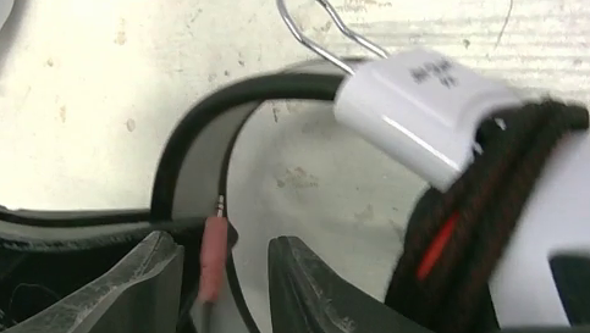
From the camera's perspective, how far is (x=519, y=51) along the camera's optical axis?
0.184 meters

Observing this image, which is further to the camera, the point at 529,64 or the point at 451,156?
the point at 529,64

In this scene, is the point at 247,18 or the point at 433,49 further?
the point at 247,18

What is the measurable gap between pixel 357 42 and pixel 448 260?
126mm

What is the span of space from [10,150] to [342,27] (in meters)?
0.246

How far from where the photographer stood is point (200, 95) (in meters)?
0.250

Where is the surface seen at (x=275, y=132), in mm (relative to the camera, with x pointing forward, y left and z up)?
(232, 9, 15)

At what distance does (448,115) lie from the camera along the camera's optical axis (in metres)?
0.117

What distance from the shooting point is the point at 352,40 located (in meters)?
0.211

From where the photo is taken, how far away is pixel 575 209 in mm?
105

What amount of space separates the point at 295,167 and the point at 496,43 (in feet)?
0.295

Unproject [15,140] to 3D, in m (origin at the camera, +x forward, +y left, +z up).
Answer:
(0.330, 0.184, 0.017)

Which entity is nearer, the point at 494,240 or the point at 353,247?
the point at 494,240

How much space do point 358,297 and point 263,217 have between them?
0.146 meters

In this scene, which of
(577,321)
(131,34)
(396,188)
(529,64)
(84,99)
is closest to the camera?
(577,321)

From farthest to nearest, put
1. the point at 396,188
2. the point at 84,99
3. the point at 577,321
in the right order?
1. the point at 84,99
2. the point at 396,188
3. the point at 577,321

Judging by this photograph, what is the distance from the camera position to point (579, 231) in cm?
10.2

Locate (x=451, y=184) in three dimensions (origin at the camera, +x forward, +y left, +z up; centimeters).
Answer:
(11.2, -3.1, -0.4)

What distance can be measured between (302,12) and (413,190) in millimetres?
85

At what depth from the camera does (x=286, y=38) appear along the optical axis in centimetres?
22.6

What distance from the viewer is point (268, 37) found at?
230 mm

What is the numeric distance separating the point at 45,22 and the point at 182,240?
0.194 m

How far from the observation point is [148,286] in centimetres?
10.1
